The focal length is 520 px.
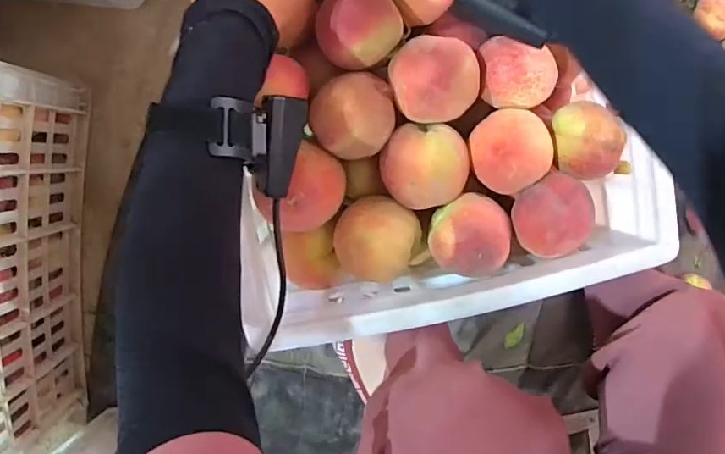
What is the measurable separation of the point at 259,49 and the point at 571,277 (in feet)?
0.93

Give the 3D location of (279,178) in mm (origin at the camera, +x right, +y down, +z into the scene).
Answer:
(-56, -31, 349)

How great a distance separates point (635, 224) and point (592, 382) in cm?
14.7

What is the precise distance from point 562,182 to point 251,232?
24.9cm

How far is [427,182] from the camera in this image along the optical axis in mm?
392

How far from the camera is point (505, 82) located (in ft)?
1.27

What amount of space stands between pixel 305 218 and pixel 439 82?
14.5 centimetres

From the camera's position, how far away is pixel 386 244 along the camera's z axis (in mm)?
399

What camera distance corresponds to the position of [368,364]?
641 mm

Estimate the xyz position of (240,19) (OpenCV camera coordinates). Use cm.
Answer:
(-8.0, -12.6, 30.2)

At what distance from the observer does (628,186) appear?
42.9 cm

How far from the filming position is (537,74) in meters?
0.38

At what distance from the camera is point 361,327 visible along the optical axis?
0.37 meters

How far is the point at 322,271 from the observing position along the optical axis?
441 millimetres

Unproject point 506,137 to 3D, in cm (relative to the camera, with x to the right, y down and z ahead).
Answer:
(11.0, -6.7, 38.3)

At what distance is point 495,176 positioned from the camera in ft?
1.31

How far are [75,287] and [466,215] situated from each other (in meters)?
0.58
